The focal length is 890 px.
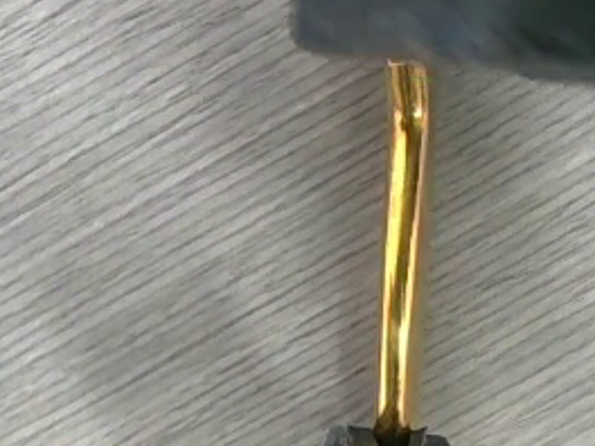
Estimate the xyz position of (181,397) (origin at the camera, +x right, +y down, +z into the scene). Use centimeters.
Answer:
(-2.0, 3.1, 15.7)

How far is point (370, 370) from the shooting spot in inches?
6.16

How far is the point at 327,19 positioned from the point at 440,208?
55mm

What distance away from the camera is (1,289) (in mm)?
157

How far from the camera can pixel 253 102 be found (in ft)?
0.508

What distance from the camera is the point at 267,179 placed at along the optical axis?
0.155 metres

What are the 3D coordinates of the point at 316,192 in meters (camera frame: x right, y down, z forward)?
(0.004, -0.005, 0.155)

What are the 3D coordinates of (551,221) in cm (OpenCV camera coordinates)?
(4.5, 0.0, 15.5)

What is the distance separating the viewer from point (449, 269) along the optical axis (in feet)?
0.510

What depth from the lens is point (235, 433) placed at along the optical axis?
15.7 centimetres

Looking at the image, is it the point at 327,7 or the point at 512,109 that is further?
the point at 512,109

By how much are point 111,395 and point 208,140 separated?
0.155 feet

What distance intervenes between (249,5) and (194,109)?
0.063ft

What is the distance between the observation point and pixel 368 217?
155 mm

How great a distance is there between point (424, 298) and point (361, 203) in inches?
0.78

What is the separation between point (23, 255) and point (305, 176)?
4.9cm

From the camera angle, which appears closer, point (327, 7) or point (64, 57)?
point (327, 7)

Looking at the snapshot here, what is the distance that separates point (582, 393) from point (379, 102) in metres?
0.064

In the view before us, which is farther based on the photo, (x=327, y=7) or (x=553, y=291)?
(x=553, y=291)

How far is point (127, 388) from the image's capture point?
0.157 metres

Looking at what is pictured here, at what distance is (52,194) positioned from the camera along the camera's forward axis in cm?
15.6
